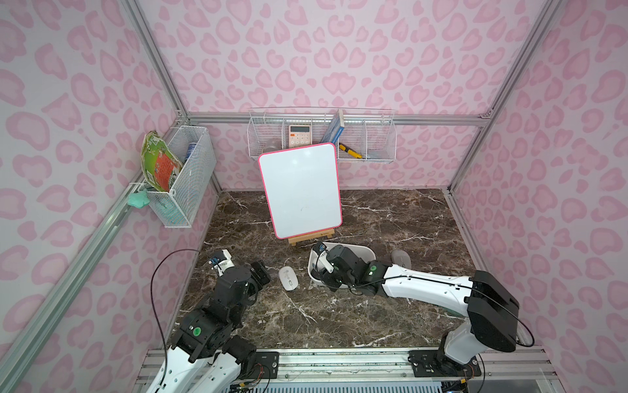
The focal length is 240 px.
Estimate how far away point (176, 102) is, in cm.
89.3
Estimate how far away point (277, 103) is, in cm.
94.6
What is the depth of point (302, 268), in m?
0.961
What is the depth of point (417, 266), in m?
0.958
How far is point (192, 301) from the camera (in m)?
0.884
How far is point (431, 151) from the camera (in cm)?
111.3
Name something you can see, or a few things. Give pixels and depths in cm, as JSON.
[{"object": "green red snack bag", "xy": [160, 165], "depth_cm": 75.6}, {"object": "white mesh side basket", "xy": [179, 207], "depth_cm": 74.7}, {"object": "yellow utility knife", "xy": [351, 152], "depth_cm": 99.5}, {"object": "blue book", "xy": [334, 130], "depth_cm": 89.2}, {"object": "pink framed whiteboard", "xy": [299, 203], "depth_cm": 95.6}]
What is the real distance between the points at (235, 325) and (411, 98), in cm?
94.7
